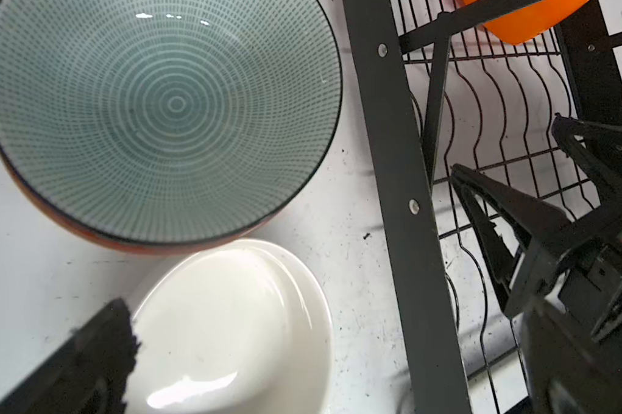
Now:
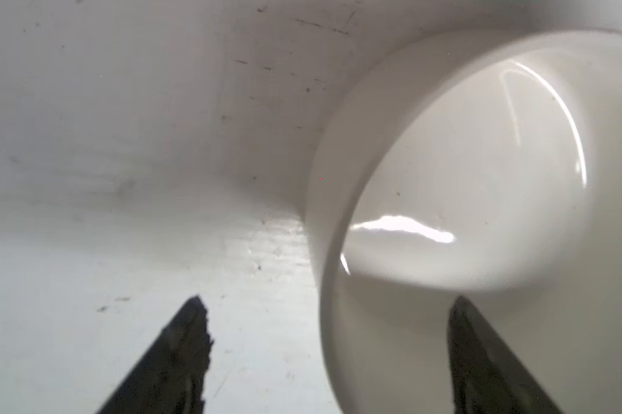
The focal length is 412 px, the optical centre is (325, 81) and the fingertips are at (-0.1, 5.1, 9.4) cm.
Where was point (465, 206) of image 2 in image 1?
[215, 348]
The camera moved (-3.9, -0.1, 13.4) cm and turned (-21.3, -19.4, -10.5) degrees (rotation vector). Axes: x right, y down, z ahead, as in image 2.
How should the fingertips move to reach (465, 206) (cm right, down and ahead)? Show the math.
Same point in image 1: (215, 348)
Lens distortion: small
Corrected for the turn = (215, 348) rotated by (21.3, 19.4, 10.5) degrees = (337, 152)
Parallax in x = 337 − 465 = -128 px
Pixels from centre = 337 − 325 = 12 px
Depth = (focal length × move right − pixels from centre × move ahead) ÷ parallax = (412 × (-3.9) − 12 × 13.4) ÷ (-128) = (-1606.8 − 160.8) ÷ (-128) = -1767.6 ÷ (-128) = 13.8 cm
Right of the camera ≈ 4.7 cm
Down from the camera ≈ 3.9 cm
From the fingertips = (right, down, depth) − fingertips = (4.7, 3.9, 13.8) − (-0.1, 5.1, 9.4) = (4.8, -1.2, 4.4) cm
Between the fingers? no
